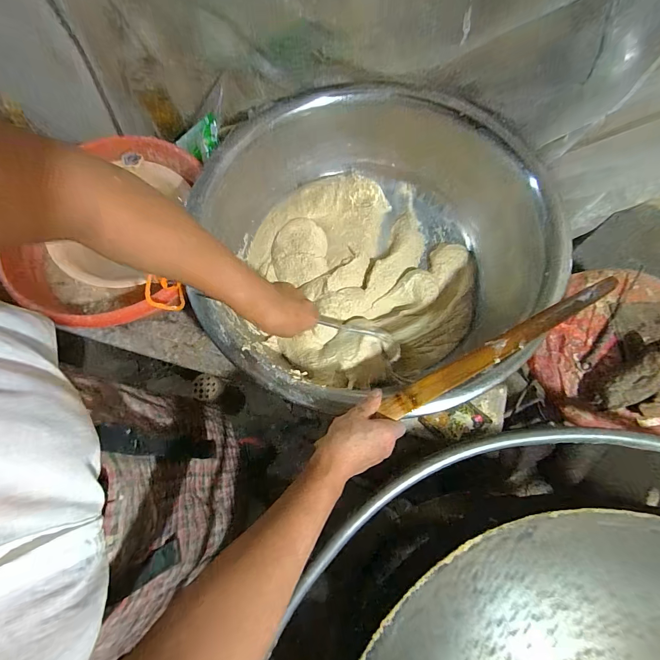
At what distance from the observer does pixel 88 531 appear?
22.8cm

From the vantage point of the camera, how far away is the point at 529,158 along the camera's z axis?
59.1cm

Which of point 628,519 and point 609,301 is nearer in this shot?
point 628,519

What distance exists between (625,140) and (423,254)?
1.128 ft

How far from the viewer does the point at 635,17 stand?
439mm

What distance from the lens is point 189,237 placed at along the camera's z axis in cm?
31.7

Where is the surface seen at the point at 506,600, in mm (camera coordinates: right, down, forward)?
(184, 282, 353)

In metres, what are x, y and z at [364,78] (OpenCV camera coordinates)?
(0.063, -0.466, 0.628)

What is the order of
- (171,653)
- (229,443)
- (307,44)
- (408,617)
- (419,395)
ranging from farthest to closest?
(229,443) > (307,44) > (419,395) > (408,617) > (171,653)

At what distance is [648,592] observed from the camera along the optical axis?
357mm

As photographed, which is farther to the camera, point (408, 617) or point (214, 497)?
point (214, 497)

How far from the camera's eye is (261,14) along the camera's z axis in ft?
1.839

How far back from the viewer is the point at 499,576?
1.182ft

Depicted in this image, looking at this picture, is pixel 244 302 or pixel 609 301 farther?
pixel 609 301

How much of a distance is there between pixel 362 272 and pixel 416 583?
0.496m

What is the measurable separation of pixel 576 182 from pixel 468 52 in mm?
280

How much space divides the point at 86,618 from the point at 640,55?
0.819 m

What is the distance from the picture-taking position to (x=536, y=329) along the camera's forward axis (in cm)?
46.2

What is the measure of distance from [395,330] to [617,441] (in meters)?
0.349

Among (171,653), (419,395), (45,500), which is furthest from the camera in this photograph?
(419,395)

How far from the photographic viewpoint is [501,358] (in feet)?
1.504

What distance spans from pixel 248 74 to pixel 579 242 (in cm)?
78.5

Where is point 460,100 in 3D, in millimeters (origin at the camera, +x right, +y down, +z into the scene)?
(241, -424, 627)
